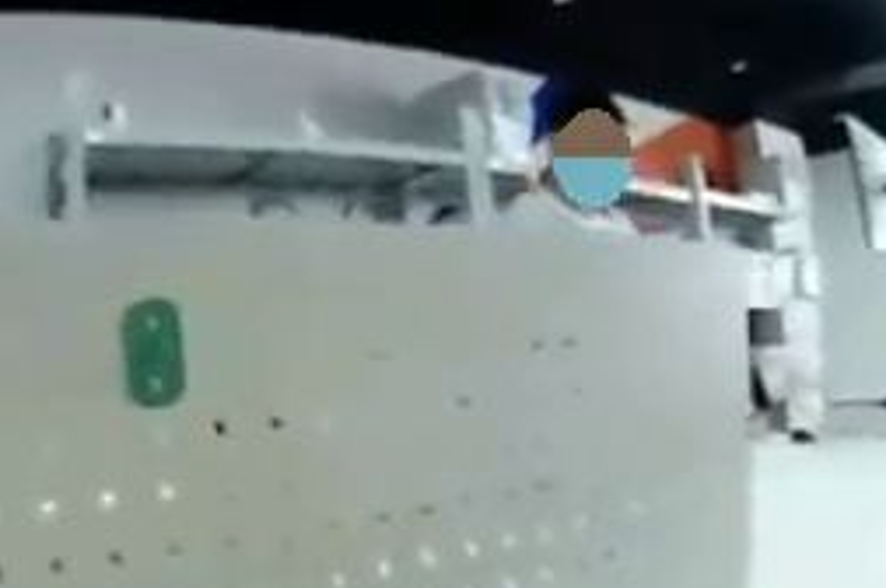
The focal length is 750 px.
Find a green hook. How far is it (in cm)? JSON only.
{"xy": [152, 351], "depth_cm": 30.6}
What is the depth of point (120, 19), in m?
2.706
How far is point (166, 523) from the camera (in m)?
0.308
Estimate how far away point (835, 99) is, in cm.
392.6
